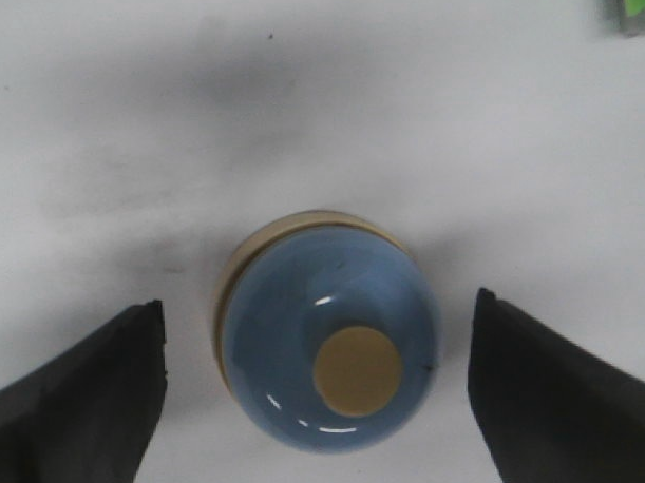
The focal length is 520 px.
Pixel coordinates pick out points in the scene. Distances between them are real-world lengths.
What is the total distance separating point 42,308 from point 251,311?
2.41 inches

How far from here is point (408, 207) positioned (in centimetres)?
16.2

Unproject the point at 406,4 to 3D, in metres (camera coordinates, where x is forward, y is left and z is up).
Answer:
(0.153, -0.025, 0.071)

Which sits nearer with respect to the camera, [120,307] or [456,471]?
[120,307]

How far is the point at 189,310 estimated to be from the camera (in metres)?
0.153

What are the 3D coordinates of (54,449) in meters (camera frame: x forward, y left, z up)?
(0.072, 0.036, -0.028)

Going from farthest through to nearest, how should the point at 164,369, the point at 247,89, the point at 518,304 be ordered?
the point at 518,304 > the point at 247,89 > the point at 164,369

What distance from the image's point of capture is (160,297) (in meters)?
0.150

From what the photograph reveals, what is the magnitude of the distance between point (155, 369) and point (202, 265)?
0.150 feet

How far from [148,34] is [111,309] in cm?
7.7

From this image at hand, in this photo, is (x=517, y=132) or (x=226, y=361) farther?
(x=517, y=132)

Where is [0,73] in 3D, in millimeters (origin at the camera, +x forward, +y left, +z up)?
(133, 84, 44)

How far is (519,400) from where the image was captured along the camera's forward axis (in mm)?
94

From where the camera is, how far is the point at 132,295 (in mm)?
149

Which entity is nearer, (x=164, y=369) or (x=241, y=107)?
(x=164, y=369)

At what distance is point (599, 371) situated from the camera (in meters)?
0.080

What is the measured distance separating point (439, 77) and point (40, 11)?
0.113 meters

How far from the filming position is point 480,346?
111 millimetres

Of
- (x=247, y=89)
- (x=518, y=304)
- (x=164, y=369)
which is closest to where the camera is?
(x=164, y=369)

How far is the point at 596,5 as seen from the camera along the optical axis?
0.166m

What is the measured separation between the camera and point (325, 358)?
119mm

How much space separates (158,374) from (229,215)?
0.053 meters

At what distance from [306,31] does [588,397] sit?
0.118 meters
